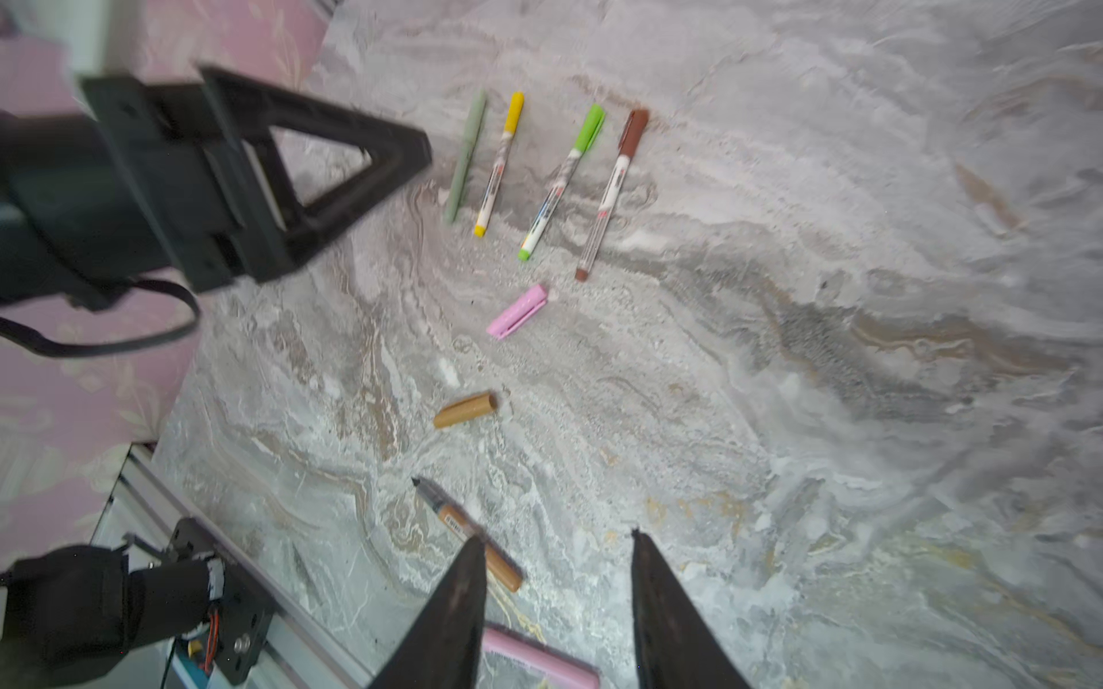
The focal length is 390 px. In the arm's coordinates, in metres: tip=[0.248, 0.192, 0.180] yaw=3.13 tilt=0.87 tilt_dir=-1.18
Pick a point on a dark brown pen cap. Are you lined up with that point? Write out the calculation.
Dark brown pen cap: at (637, 120)
Going straight down, the gripper lands at: (665, 504)
Offset right in the picture: about 0.006 m (measured parallel to the ground, though from here the point appears left of the landing spot)
Offset up in the picture: about 0.269 m
Picture right, in the arm's axes = (cos(yaw), sin(yaw)) = (cos(3.13), sin(3.13)) = (-1.000, 0.012)
Picture up, in the arm's axes = (-sin(yaw), cos(yaw)) = (-0.012, -1.000)
Move = offset right * picture right + offset up * picture up = 0.006 * (-1.000, 0.012) + 0.269 * (-0.012, -1.000) = (-0.009, -0.269) m
New position = tip + move = (0.248, 0.192) + (-0.009, -0.269) = (0.239, -0.077) m
Length of the move = sqrt((-0.009)^2 + (-0.269)^2) = 0.269 m
Lined up (within 0.02 m)? 0.269 >= 0.02, so no
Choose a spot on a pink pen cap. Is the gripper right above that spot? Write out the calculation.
Pink pen cap: at (534, 300)
Going straight down, the gripper lands at: (665, 504)
Offset right in the picture: about -0.088 m
Offset up in the picture: about 0.142 m
Picture right, in the arm's axes = (cos(yaw), sin(yaw)) = (cos(3.13), sin(3.13)) = (-1.000, 0.012)
Picture up, in the arm's axes = (-sin(yaw), cos(yaw)) = (-0.012, -1.000)
Move = offset right * picture right + offset up * picture up = -0.088 * (-1.000, 0.012) + 0.142 * (-0.012, -1.000) = (0.086, -0.143) m
New position = tip + move = (0.248, 0.192) + (0.086, -0.143) = (0.334, 0.049) m
Length of the move = sqrt(0.086^2 + (-0.143)^2) = 0.167 m
Lined up (within 0.02 m)? 0.167 >= 0.02, so no
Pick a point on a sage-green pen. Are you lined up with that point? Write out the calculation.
Sage-green pen: at (477, 111)
Going straight down, the gripper lands at: (665, 504)
Offset right in the picture: about -0.156 m
Offset up in the picture: about 0.352 m
Picture right, in the arm's axes = (cos(yaw), sin(yaw)) = (cos(3.13), sin(3.13)) = (-1.000, 0.012)
Picture up, in the arm's axes = (-sin(yaw), cos(yaw)) = (-0.012, -1.000)
Move = offset right * picture right + offset up * picture up = -0.156 * (-1.000, 0.012) + 0.352 * (-0.012, -1.000) = (0.152, -0.354) m
New position = tip + move = (0.248, 0.192) + (0.152, -0.354) = (0.400, -0.162) m
Length of the move = sqrt(0.152^2 + (-0.354)^2) = 0.385 m
Lined up (within 0.02 m)? 0.385 >= 0.02, so no
